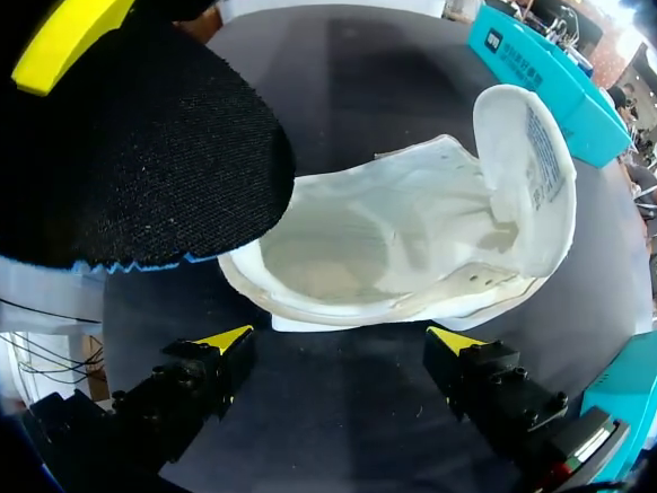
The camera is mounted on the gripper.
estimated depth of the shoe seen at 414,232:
176 millimetres
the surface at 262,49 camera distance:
322 millimetres
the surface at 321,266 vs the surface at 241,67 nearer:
the surface at 321,266
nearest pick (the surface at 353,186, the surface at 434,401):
the surface at 353,186
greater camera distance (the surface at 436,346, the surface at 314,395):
the surface at 314,395
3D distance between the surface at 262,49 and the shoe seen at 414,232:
439 millimetres
